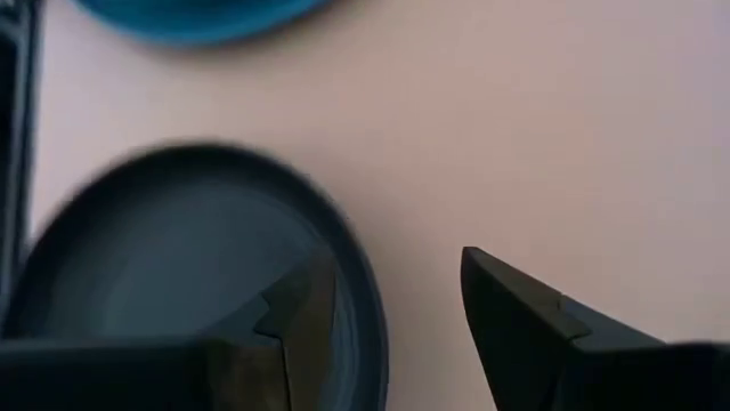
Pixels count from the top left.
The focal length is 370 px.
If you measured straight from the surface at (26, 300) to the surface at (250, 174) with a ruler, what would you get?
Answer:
15.2 centimeters
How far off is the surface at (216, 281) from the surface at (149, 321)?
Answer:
4.6 centimeters
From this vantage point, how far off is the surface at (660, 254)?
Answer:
16.5 centimeters
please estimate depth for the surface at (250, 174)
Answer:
20.0 centimeters
